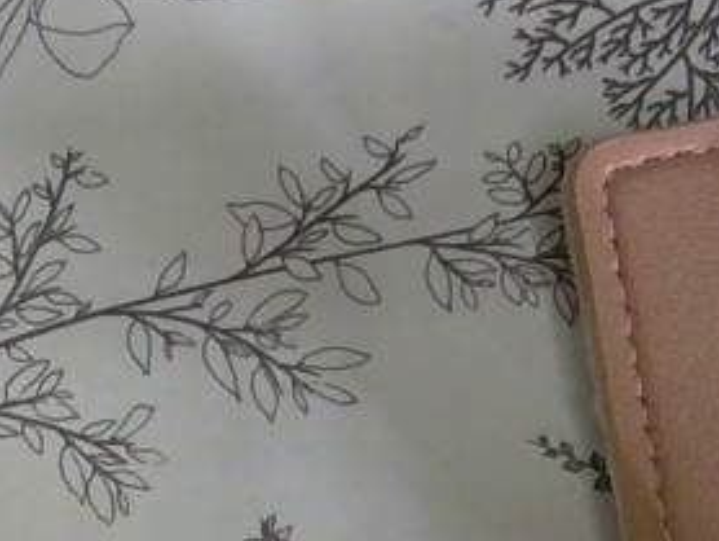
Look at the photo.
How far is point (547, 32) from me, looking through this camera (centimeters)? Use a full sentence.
The distance between the lens and point (547, 32) is 10 centimetres.

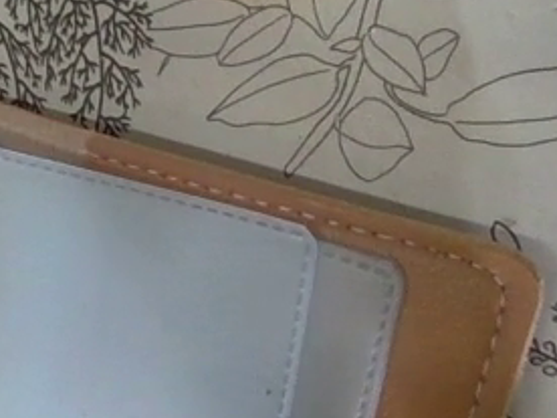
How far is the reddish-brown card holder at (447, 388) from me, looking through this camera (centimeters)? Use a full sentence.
The distance between the lens and the reddish-brown card holder at (447, 388) is 10 centimetres.

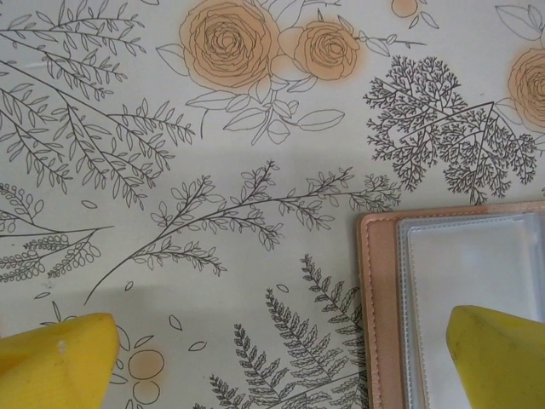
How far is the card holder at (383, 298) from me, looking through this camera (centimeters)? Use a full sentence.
The distance between the lens and the card holder at (383, 298) is 13 centimetres.

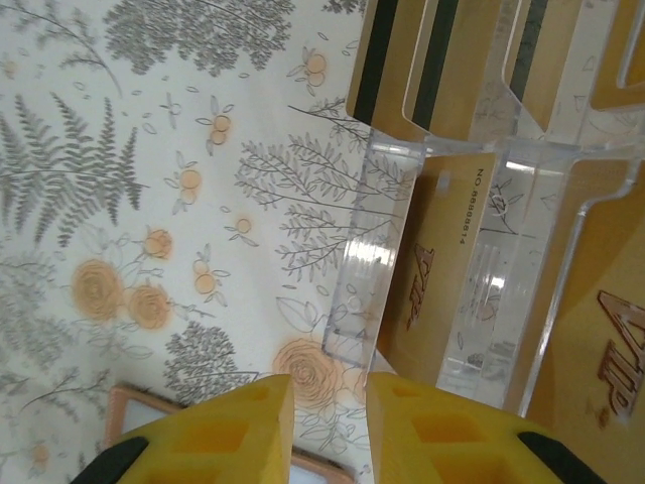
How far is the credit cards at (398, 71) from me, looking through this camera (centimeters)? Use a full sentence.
The distance between the lens and the credit cards at (398, 71) is 17 centimetres.

